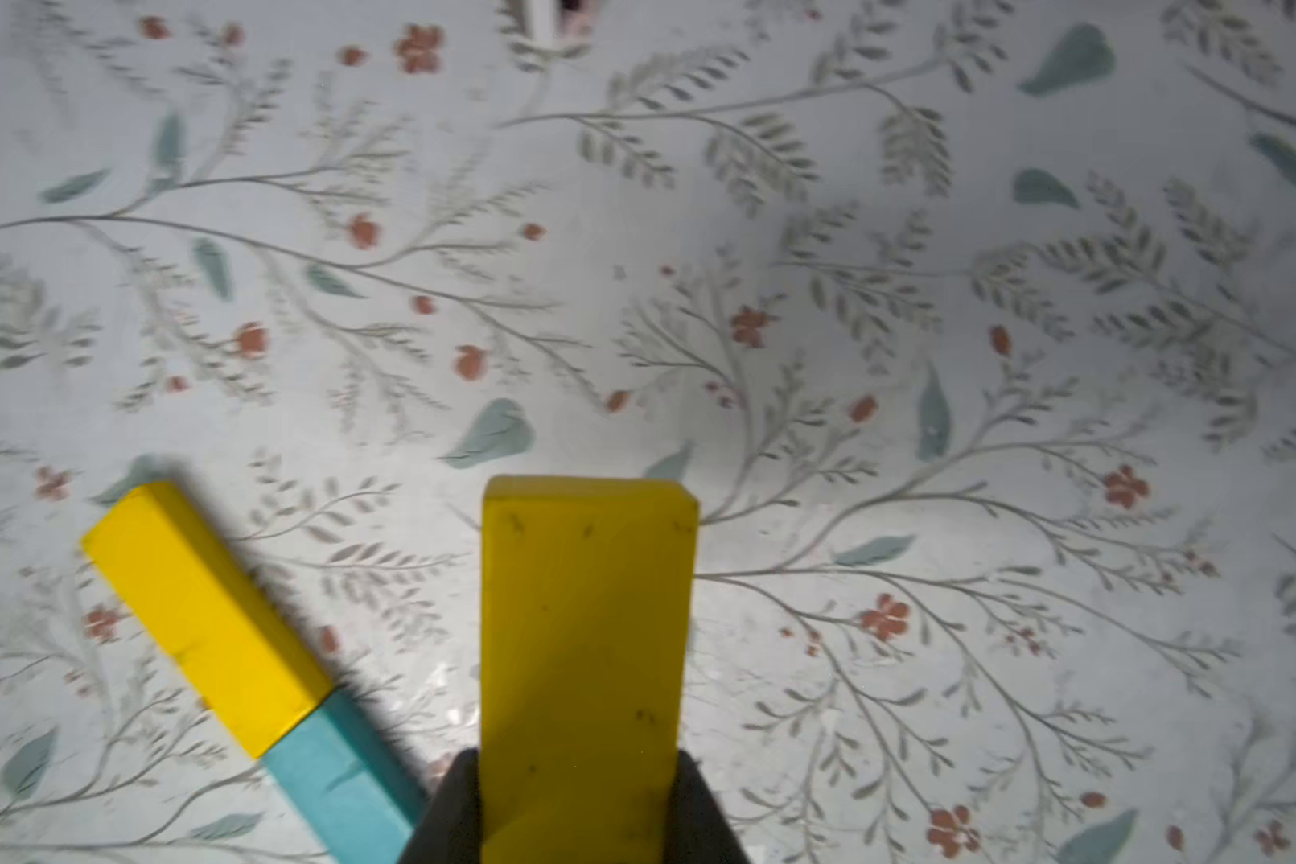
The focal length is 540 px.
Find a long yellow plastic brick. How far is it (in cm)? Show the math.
Position in the image: (589, 545)
Opposite edges: (481, 720), (677, 723)
Span in pixels = sqrt((677 - 481)^2 + (723 - 720)^2) = 196 px
True span: about 2.7 cm
Distance = focal length * true span / span in pixels = 540 * 2.7 / 196 = 7.4 cm
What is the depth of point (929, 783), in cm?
19.1
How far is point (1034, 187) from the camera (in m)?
0.183
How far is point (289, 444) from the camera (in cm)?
19.2
